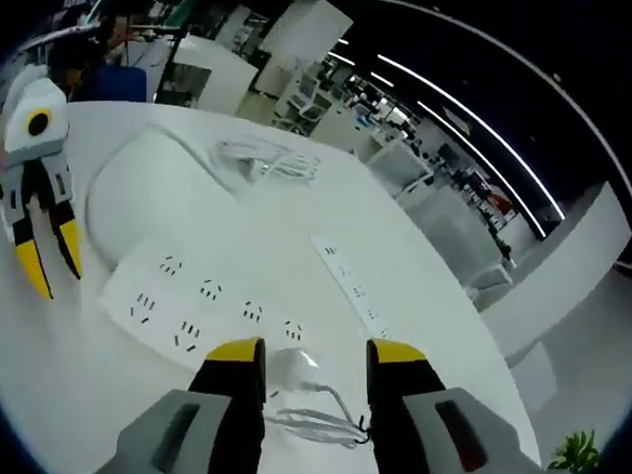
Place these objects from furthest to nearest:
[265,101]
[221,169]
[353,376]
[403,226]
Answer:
1. [265,101]
2. [403,226]
3. [221,169]
4. [353,376]

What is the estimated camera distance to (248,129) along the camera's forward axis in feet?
1.847

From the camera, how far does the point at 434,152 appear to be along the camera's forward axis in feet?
13.590

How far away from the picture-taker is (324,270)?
0.355m

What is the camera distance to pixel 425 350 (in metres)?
0.360

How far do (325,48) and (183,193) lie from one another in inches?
180.41

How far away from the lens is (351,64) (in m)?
4.109

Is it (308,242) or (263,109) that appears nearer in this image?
(308,242)

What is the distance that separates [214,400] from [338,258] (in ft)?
1.143

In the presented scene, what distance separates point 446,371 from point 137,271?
0.527 meters

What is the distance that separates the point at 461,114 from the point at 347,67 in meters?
2.707

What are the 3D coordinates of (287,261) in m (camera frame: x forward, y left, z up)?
(0.321, 0.041, -0.034)

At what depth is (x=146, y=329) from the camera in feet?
0.444

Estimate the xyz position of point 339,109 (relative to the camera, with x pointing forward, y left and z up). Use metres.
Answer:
(2.552, -0.288, 1.603)

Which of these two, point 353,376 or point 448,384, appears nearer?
point 353,376

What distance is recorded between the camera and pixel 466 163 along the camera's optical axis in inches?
150.18

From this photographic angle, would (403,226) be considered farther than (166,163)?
Yes

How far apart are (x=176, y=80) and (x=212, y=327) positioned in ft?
6.272

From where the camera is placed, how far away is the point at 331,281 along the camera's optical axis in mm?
345

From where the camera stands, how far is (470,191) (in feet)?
12.141

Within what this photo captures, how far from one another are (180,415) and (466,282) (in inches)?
40.56

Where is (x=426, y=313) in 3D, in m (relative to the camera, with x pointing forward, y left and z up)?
(0.452, -0.250, -0.171)

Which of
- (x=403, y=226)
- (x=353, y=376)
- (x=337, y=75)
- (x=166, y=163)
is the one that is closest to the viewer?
(x=353, y=376)
